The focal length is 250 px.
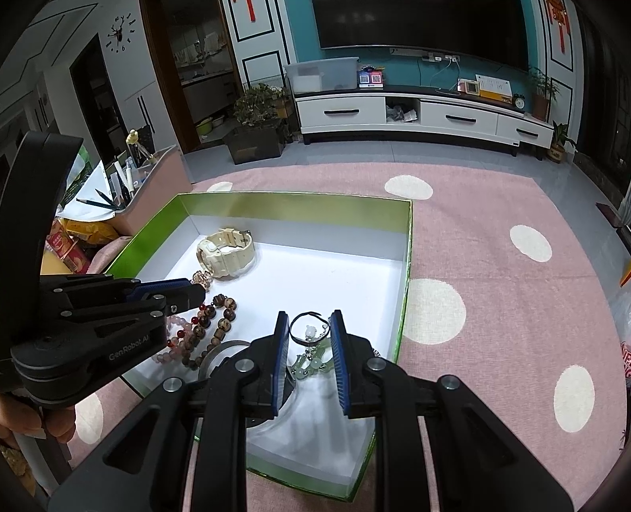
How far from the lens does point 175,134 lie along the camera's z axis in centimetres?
206.3

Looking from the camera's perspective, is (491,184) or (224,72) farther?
(224,72)

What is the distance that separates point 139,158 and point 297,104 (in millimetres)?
1381

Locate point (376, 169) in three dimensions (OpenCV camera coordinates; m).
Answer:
(0.098, -0.138, 0.366)

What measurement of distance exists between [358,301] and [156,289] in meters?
0.16

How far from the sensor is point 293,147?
1.69 metres

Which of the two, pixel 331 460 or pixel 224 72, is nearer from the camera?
pixel 331 460

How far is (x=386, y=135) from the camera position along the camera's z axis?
1.53m

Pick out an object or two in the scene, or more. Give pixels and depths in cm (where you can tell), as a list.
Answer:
- green jade charm bracelet (311,365)
- green-walled tray (406,252)
- brown bead bracelet (219,320)
- cream watch (227,252): 23.5 cm

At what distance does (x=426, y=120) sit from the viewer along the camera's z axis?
1.35m

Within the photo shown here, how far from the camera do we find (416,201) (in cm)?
30.3

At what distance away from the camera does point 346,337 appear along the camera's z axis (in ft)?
0.33

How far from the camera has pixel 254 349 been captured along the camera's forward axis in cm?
9.0

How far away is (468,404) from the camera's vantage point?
0.06m

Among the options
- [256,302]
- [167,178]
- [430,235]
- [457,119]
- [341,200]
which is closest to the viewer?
[341,200]

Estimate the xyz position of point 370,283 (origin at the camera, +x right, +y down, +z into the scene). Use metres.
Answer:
(0.051, 0.026, 0.224)

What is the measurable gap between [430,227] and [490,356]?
165mm

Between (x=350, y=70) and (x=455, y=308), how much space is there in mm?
1622
